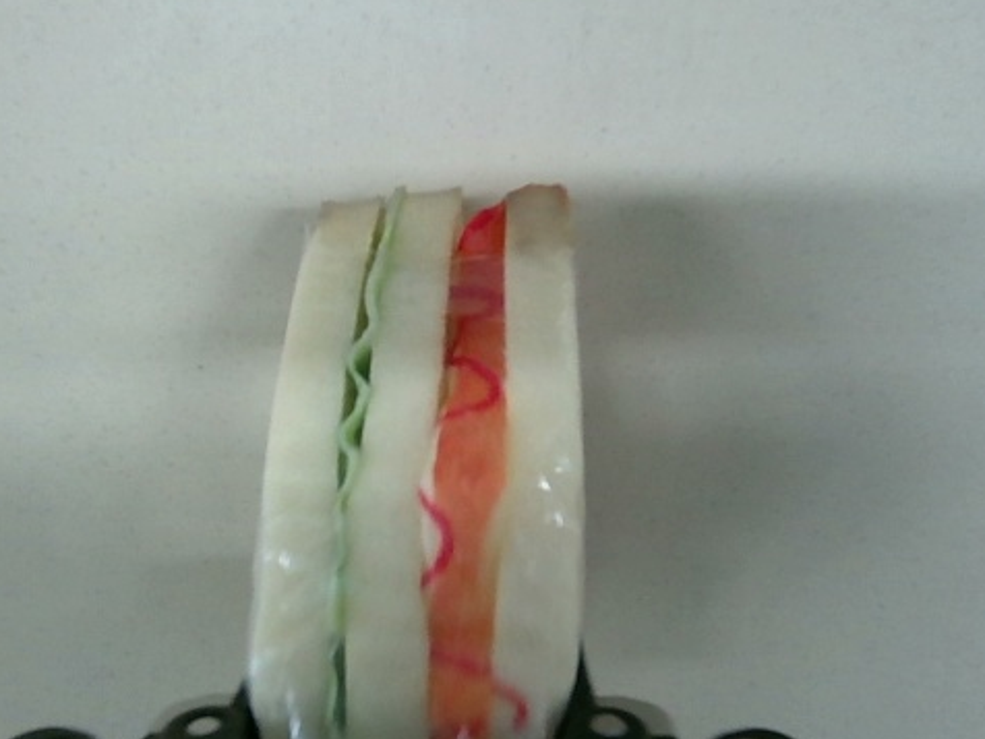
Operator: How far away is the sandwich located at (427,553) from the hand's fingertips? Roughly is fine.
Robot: About 0.06 m.
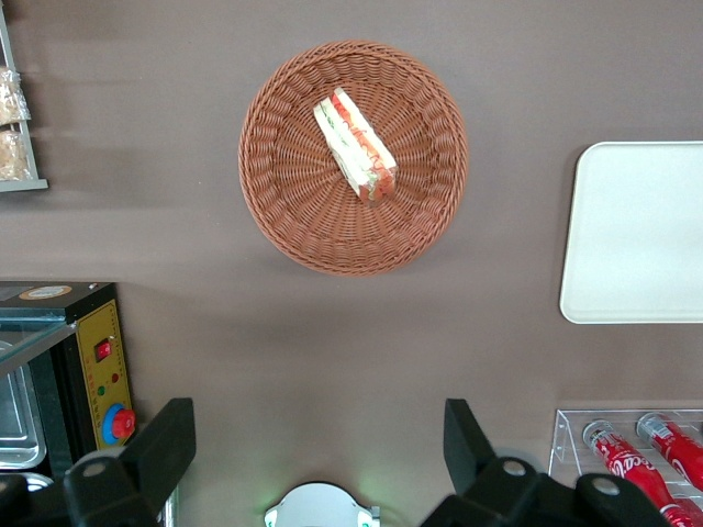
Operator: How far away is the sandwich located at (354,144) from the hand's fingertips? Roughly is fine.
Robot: About 0.38 m.
